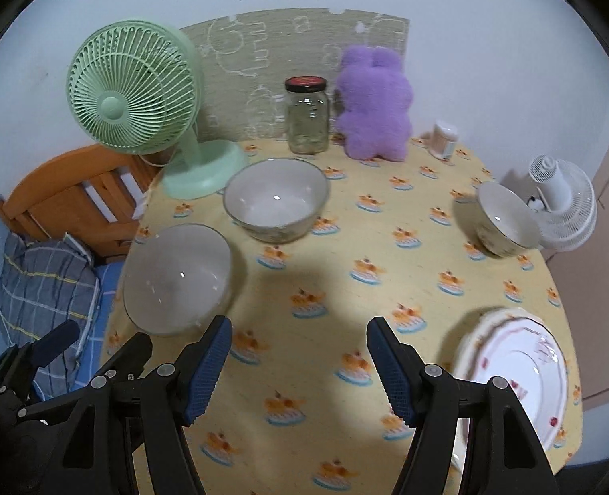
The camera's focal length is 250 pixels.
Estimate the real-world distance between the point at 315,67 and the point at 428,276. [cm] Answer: 40.6 cm.
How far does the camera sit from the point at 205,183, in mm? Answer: 380 mm.
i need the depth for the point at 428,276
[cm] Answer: 28.0 cm.
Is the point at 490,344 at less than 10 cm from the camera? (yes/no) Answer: No.
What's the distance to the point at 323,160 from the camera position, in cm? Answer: 42.2 cm.
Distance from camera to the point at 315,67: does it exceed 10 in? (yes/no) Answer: Yes.
